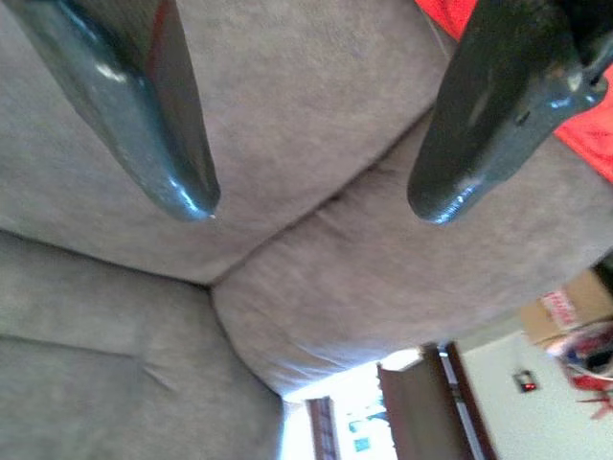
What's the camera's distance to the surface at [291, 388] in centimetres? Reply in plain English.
Approximately 69.4cm.
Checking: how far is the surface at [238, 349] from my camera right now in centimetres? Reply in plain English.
62.2cm.
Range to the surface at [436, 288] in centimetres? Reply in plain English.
It's 44.4cm away.
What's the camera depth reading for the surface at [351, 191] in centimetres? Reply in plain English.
The camera is 46.1cm from the surface at [351, 191].
